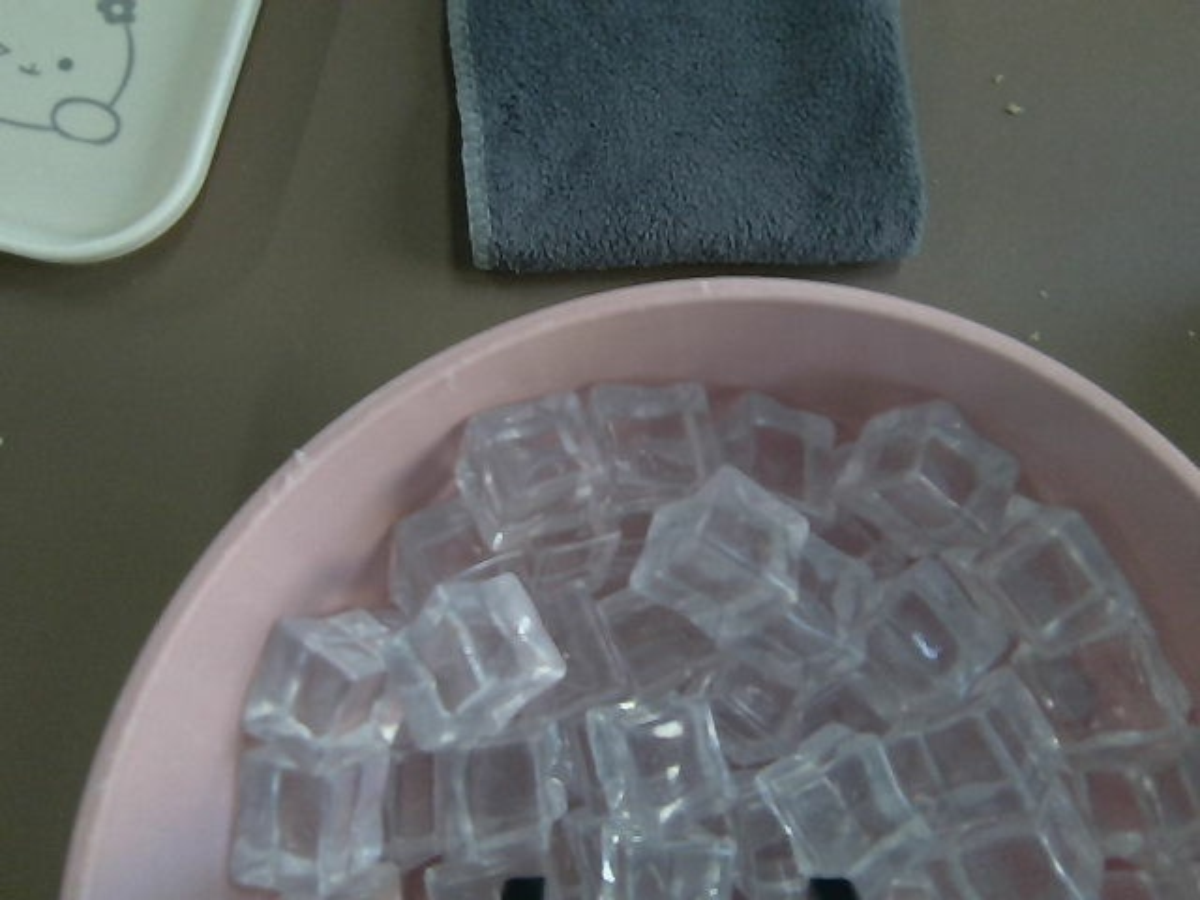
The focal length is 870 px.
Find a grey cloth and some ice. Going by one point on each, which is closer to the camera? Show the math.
Grey cloth: pixel (644, 132), depth ~ 23.3 cm
Ice: pixel (477, 655), depth ~ 16.5 cm
Depths: 16.5 < 23.3
Closer to the camera: ice
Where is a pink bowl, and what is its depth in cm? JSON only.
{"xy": [839, 351], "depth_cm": 15.2}
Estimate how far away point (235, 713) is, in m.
0.156
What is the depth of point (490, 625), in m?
0.166
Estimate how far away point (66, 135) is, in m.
0.232
